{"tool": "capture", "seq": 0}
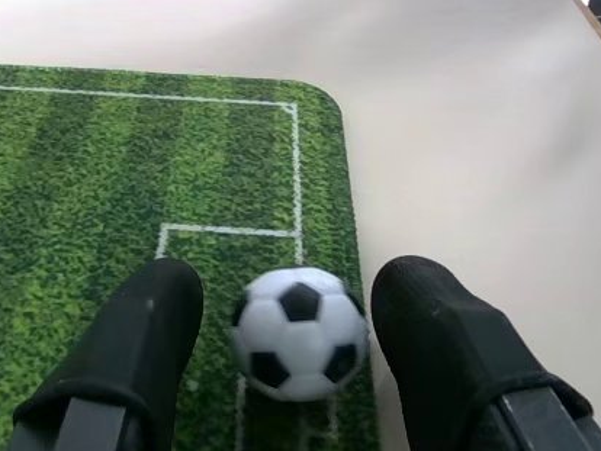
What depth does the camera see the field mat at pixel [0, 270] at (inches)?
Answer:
4.7
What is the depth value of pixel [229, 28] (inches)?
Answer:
8.2
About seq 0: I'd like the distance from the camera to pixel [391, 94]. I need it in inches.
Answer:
7.3
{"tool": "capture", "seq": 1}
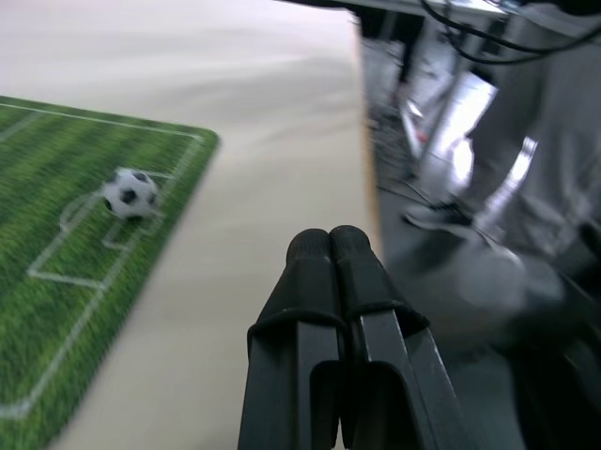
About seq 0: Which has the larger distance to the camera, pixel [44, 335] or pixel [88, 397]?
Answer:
pixel [44, 335]
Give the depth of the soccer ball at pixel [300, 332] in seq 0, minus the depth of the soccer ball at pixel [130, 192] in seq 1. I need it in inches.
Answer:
-3.5
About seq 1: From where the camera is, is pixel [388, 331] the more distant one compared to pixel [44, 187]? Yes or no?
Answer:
no
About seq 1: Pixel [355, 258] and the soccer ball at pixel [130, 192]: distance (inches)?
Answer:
5.5
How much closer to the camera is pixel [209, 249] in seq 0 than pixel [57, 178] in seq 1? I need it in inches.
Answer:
2.7
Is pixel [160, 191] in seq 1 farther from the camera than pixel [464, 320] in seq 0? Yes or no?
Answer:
yes
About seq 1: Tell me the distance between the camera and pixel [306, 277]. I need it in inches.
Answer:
2.9
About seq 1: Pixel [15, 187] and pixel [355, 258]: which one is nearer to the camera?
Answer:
pixel [355, 258]
